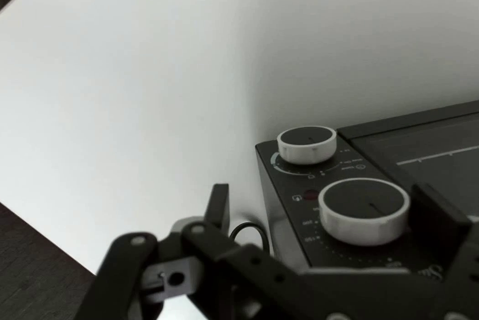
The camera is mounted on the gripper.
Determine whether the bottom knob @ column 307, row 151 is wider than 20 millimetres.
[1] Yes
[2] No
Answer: 1
